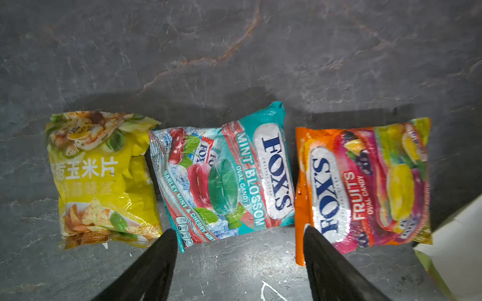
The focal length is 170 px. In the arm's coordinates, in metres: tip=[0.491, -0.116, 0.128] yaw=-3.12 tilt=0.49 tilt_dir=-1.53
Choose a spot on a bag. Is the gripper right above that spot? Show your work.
Bag: at (223, 173)
Spot straight below the gripper: (241, 198)
Gap right in the picture ≈ -0.018 m
Gap up in the picture ≈ 0.023 m
Picture right, in the arm's axes = (cos(yaw), sin(yaw)) = (cos(-3.12), sin(-3.12)) = (-1.000, -0.022)
Picture up, in the arm's axes = (-sin(yaw), cos(yaw)) = (0.022, -1.000)
Move = gap right × picture right + gap up × picture up = -0.018 × (-1.000, -0.022) + 0.023 × (0.022, -1.000) = (0.019, -0.023) m
New position = tip + move = (0.491, -0.116) + (0.019, -0.023) = (0.510, -0.139) m
Distance to move = √(0.019² + (-0.023)²) = 0.030 m
Lined up (within 0.02 m)? 0.030 ≥ 0.02, so no
